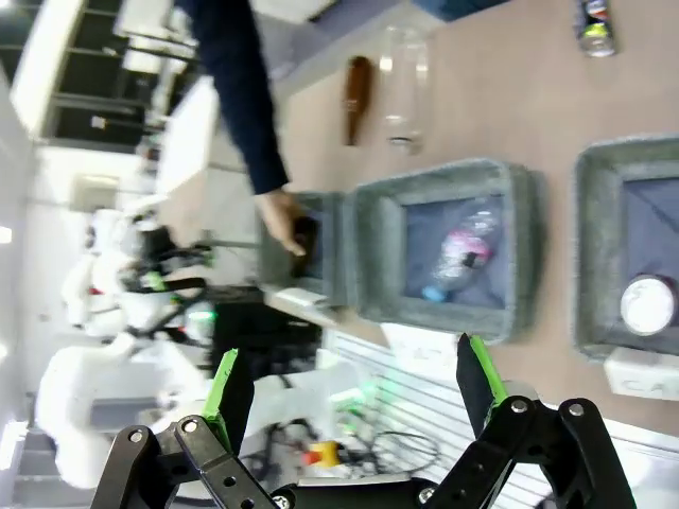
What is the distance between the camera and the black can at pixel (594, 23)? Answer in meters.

0.339 m

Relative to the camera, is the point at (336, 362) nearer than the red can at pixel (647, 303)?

no

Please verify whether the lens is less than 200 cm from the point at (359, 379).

yes

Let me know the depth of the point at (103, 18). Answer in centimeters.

409.9 cm

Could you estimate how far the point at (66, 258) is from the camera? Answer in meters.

4.325 m

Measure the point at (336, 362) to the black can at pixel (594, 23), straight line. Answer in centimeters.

93.7 cm

